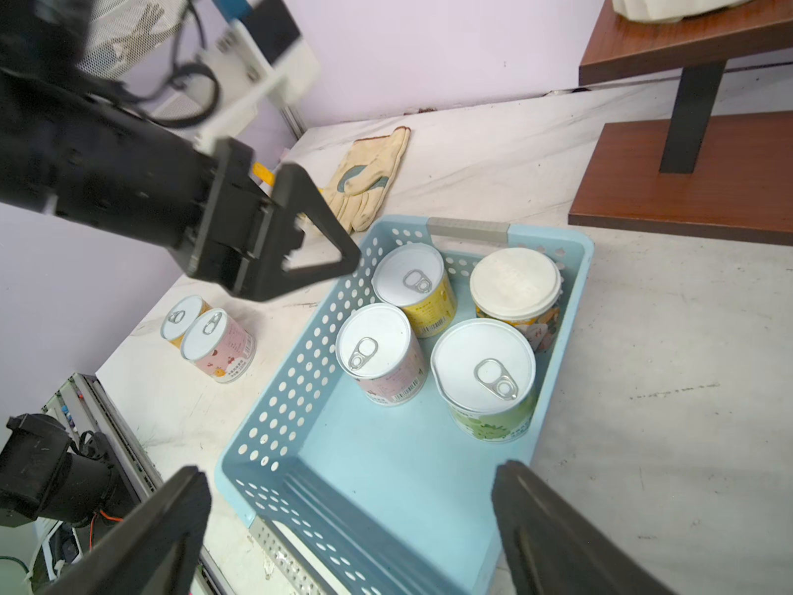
(1) Would you say the light-blue basket at pixel (289, 392) is left or right of the gripper?
Solution: left
(2) How far from the tips of my gripper is the yellow-label can at pixel (410, 280)?
Solution: 25.7 cm
(3) Robot, how far forward along the gripper's axis is the light-blue basket at pixel (289, 392) from your fingertips?
Solution: 18.7 cm
